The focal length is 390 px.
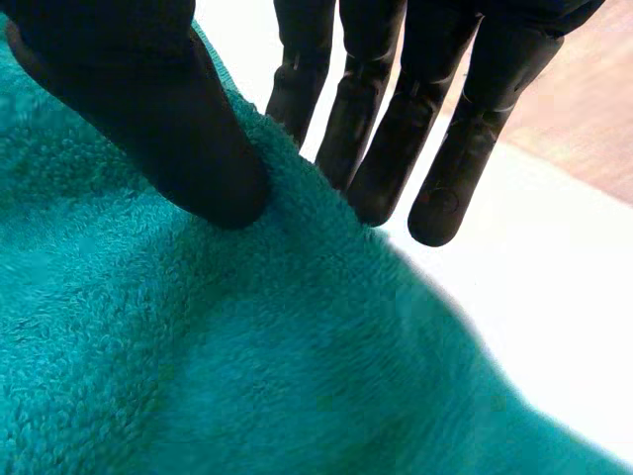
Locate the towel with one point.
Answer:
[246, 356]

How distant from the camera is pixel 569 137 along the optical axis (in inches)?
20.37

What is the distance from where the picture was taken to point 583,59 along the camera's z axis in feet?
1.624

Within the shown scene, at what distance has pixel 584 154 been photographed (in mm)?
506

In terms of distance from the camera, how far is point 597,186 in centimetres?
49.6

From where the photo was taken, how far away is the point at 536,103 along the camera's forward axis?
547 millimetres

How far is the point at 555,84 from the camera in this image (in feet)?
1.718

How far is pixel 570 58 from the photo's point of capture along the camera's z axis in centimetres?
50.6
